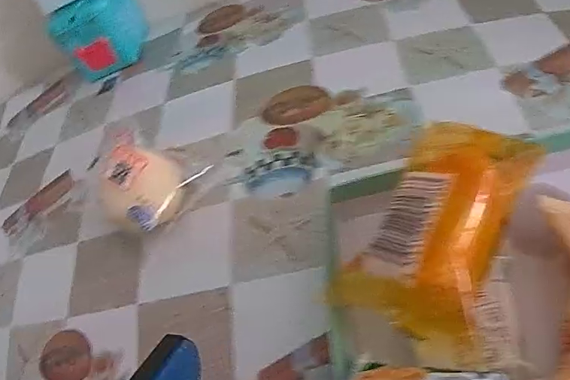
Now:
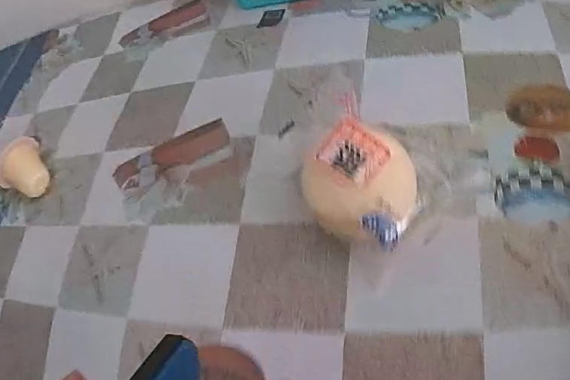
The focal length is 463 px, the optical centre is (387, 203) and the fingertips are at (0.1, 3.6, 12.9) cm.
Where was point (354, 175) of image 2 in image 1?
[122, 183]
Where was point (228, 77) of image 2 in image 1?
[75, 138]
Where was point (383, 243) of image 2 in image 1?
[149, 230]
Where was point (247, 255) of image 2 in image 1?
[82, 263]
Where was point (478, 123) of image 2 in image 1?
[238, 129]
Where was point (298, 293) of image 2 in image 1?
[111, 282]
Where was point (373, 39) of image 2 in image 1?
[172, 85]
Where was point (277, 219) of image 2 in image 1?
[100, 232]
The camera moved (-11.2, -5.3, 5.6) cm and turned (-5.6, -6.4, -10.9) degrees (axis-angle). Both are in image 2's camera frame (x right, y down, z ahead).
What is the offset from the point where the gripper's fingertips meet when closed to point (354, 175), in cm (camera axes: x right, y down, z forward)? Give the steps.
Match in image 1: (122, 183)
Lens distortion: too large to triangulate
Depth ≈ 21.0 cm
Right of the camera = (x - centre x) * depth / focal length = (354 - 387) * 21.0 / 463 = -1.5 cm
Down from the camera = (y - centre y) * depth / focal length = (175 - 203) * 21.0 / 463 = -1.3 cm
Offset = (right, down, depth) - fingertips = (-1.5, -1.3, 21.0) - (0.1, 3.6, 12.9) = (-1.6, -4.9, 8.1) cm
Would closing now pinch that exact spot? no
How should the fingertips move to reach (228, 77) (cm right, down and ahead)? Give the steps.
Match in image 1: (75, 138)
Lens distortion: too large to triangulate
Depth ≈ 32.1 cm
Right of the camera ≈ -11.8 cm
Down from the camera ≈ -9.3 cm
Offset = (right, down, depth) - fingertips = (-11.8, -9.3, 32.1) - (0.1, 3.6, 12.9) = (-11.9, -12.9, 19.2) cm
Would closing now pinch that exact spot? no
